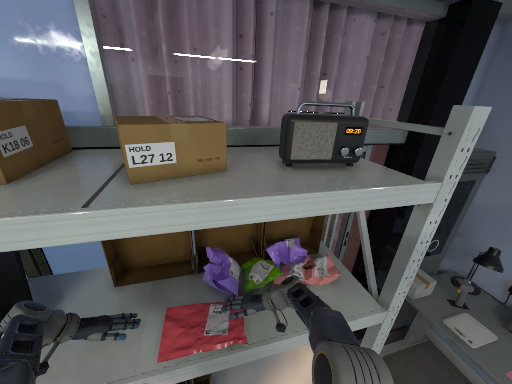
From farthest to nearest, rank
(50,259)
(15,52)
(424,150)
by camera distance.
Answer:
1. (424,150)
2. (50,259)
3. (15,52)

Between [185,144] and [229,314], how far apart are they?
61.0cm

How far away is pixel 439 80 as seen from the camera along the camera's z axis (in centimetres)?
109.9

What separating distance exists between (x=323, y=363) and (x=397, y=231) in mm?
1404

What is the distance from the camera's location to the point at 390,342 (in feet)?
6.337

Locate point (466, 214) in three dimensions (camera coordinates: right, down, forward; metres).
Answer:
(1.616, 0.173, 1.642)

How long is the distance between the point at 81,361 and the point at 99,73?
93.5 cm

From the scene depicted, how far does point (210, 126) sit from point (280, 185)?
226 millimetres

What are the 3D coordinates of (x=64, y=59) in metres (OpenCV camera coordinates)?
(-0.680, -0.470, 0.759)

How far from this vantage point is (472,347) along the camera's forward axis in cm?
117.5

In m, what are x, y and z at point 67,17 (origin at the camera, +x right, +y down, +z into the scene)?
(-0.635, -0.587, 0.720)

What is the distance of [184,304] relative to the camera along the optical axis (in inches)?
31.29

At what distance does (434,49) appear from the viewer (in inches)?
43.74

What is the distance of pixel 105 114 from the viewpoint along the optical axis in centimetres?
83.4

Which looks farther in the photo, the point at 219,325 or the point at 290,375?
the point at 290,375

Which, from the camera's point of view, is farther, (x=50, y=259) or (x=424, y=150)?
(x=424, y=150)

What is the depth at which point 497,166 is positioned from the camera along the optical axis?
1455 mm

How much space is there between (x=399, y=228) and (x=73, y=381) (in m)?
1.725

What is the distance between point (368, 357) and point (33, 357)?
0.554 metres

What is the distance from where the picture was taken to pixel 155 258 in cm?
95.3

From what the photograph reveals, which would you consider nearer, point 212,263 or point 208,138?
point 208,138

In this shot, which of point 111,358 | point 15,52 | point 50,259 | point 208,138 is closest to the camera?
point 208,138

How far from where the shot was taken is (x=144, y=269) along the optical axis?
0.938m
